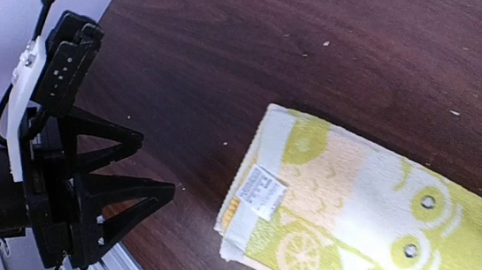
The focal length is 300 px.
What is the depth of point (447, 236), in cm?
16.9
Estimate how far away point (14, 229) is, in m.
0.15
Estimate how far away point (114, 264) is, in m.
0.31
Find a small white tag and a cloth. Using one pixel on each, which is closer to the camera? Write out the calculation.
Small white tag: at (262, 191), depth ≈ 22.6 cm
Cloth: at (365, 221), depth ≈ 19.5 cm
Depths: 19.5 < 22.6
Closer: cloth
